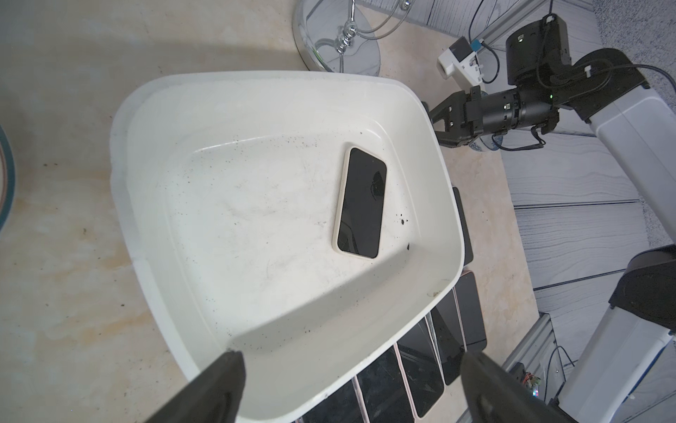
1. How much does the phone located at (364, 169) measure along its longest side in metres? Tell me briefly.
Maybe 0.142m.
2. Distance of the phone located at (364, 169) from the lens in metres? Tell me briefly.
0.348m.
